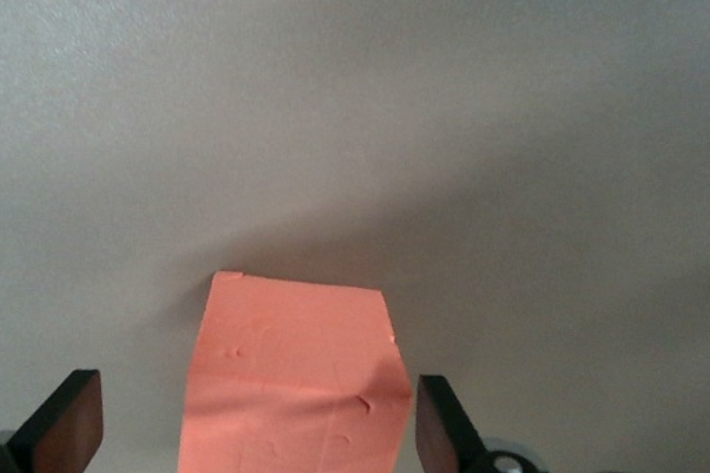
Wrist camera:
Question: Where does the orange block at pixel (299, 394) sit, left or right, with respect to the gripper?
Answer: Right.

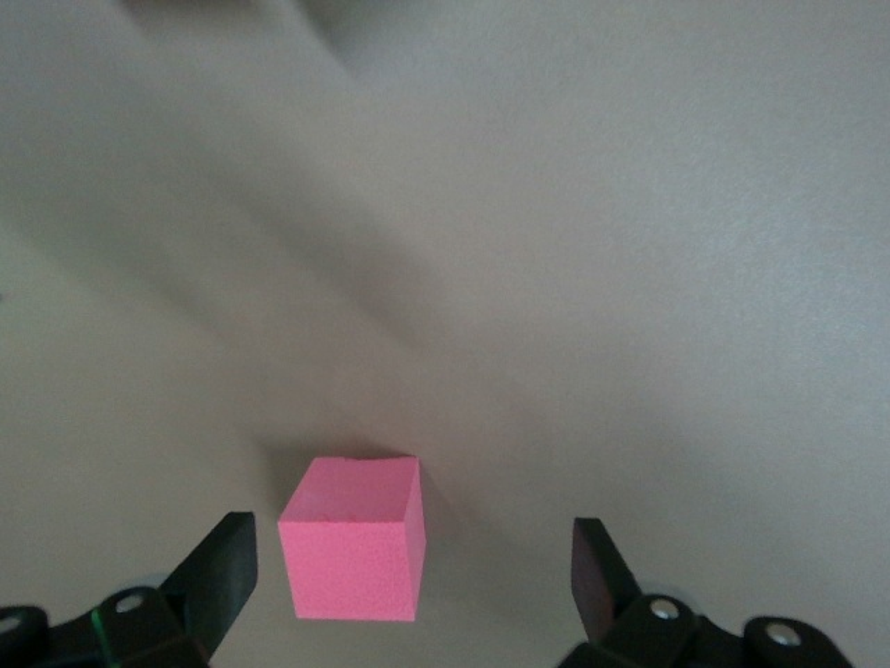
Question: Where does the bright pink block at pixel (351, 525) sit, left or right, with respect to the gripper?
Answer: Left.

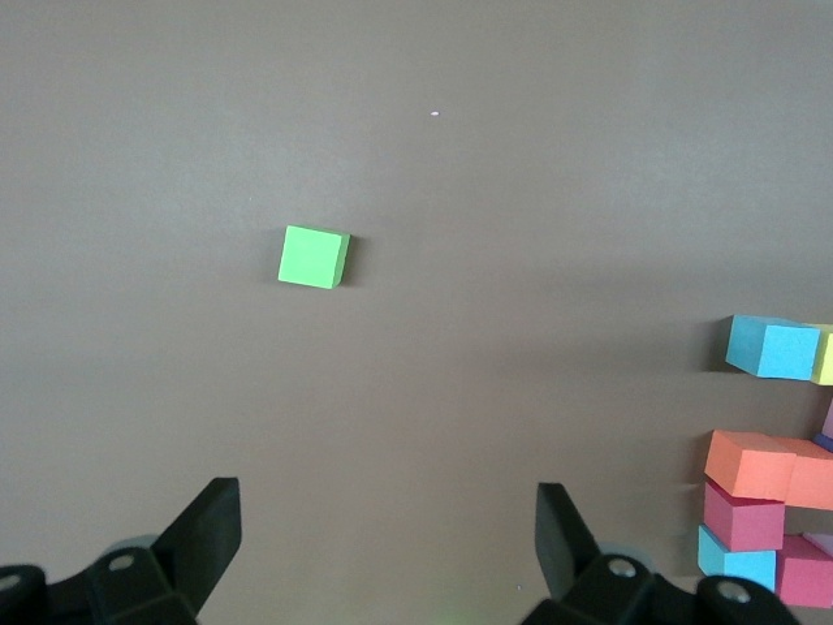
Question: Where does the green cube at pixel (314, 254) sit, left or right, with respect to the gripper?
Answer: Left.

